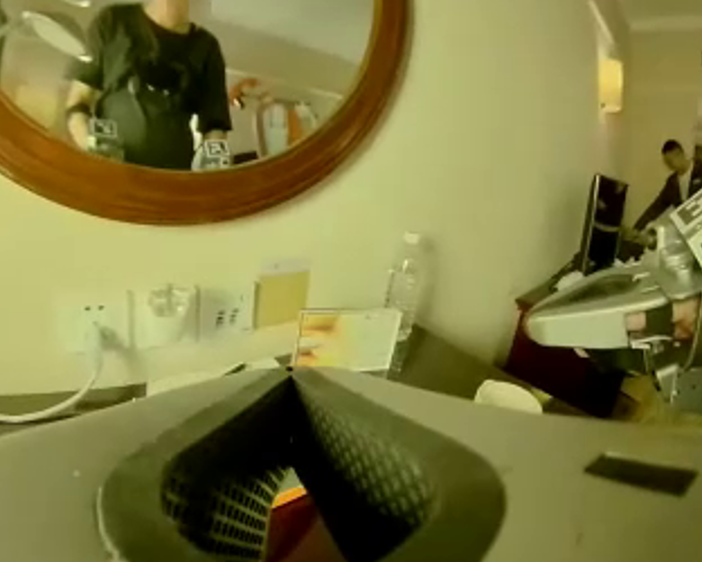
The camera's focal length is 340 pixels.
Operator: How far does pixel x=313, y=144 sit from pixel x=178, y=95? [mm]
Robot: 214
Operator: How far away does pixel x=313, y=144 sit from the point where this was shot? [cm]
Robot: 48.2
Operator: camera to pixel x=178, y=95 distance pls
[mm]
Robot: 339
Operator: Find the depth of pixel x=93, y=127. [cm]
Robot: 28.5
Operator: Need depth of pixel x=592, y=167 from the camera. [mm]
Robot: 1798
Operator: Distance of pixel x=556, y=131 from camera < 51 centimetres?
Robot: nope
